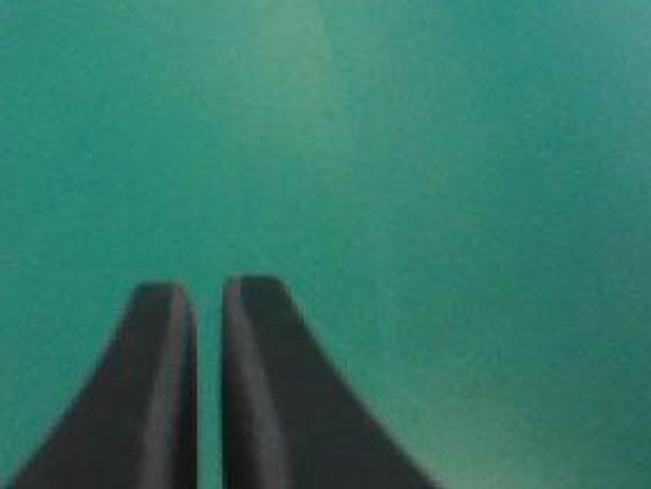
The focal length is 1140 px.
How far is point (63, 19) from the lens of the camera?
1.672 feet

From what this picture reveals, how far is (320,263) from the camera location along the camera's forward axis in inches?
17.00

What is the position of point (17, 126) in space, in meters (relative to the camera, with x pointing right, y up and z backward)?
(-0.140, 0.052, -0.510)

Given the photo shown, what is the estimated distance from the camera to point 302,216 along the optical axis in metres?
0.44

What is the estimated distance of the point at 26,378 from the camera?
48.2cm

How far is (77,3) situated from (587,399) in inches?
10.93

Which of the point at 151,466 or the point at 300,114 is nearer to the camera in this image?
the point at 151,466

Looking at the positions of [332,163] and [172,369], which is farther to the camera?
[332,163]

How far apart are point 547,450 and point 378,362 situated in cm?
6.3

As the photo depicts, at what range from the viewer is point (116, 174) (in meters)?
0.48

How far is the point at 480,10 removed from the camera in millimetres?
421

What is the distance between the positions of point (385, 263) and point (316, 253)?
2.8 centimetres

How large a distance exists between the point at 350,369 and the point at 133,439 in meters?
0.33

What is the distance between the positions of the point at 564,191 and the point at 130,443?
326 mm

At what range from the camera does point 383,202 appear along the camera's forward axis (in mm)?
425

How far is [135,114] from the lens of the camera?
1.581 feet

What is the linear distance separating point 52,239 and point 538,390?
0.21m

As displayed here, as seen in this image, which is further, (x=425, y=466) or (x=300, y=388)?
(x=425, y=466)

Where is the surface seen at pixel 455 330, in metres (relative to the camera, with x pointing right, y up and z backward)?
(0.043, -0.028, -0.405)

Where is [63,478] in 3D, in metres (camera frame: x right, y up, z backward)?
(-0.018, -0.016, -0.082)

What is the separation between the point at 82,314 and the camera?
0.48 meters
